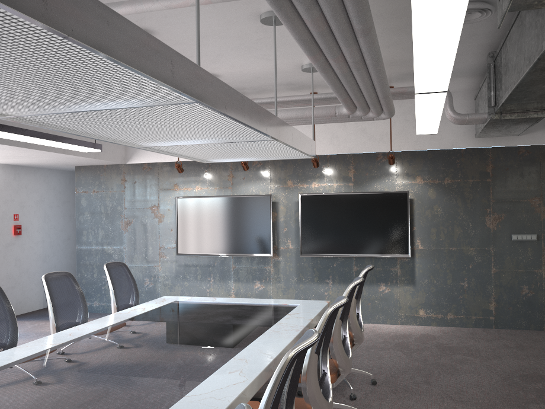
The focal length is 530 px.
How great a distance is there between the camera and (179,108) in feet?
10.3

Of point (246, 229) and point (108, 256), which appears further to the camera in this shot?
point (108, 256)

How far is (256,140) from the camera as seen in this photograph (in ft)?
14.7

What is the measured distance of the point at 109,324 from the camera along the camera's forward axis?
4.48 metres

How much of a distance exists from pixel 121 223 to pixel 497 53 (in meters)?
6.33

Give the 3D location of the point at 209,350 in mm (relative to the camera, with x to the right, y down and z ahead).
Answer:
(-431, 997, 3585)

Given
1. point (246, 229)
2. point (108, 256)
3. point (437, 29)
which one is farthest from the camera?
point (108, 256)

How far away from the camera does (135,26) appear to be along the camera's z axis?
222 cm

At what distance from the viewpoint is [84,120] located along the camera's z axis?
11.5ft

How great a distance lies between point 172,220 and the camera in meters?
8.66

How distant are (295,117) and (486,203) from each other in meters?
3.10

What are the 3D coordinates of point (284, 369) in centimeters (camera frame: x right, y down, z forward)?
(5, 64, 205)

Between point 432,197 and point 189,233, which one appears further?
point 189,233

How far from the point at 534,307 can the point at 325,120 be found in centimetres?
388

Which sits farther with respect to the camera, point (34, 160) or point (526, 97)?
point (34, 160)

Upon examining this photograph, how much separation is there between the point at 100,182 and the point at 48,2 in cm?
767

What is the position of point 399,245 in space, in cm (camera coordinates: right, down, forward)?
(183, 58, 756)

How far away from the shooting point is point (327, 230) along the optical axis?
7.84 metres

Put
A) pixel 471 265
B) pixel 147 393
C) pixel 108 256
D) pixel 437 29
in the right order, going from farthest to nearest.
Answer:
pixel 108 256 → pixel 471 265 → pixel 147 393 → pixel 437 29

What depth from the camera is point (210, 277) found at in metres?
8.47

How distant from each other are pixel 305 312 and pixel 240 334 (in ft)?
3.28

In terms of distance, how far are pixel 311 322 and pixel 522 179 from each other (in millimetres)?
4356

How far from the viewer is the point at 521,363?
5.67 m
